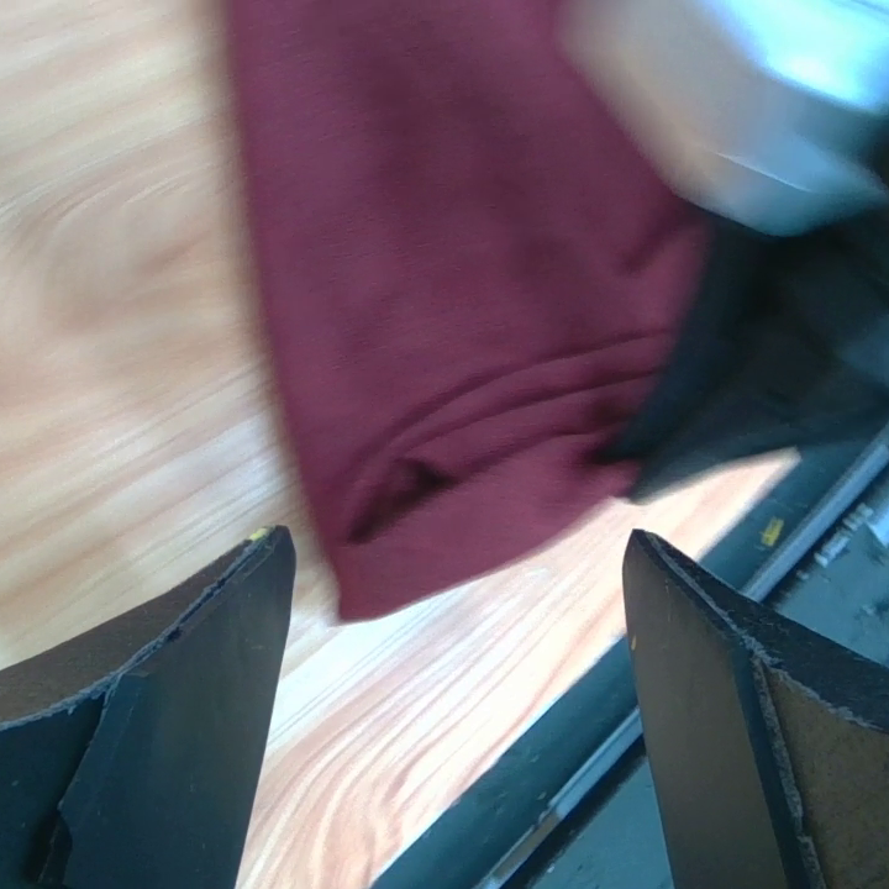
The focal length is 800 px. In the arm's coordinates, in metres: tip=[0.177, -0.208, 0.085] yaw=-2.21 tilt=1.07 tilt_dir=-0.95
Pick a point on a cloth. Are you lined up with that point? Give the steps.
Cloth: at (480, 238)
Where the gripper would land if it went straight down: (323, 548)
Offset right in the picture ≈ 0.045 m
Offset up in the picture ≈ 0.095 m
Picture right, in the arm's axes = (cos(yaw), sin(yaw)) = (cos(-2.21), sin(-2.21)) = (-0.597, -0.803)
Picture up, in the arm's axes = (-sin(yaw), cos(yaw)) = (0.803, -0.597)
Move = offset right × picture right + offset up × picture up = 0.045 × (-0.597, -0.803) + 0.095 × (0.803, -0.597) = (0.049, -0.093) m
Goal = tip + move = (0.177, -0.208) + (0.049, -0.093) = (0.226, -0.301) m
Length of the move = √(0.049² + (-0.093)²) = 0.105 m
Lined up (within 0.02 m)? 0.105 ≥ 0.02, so no
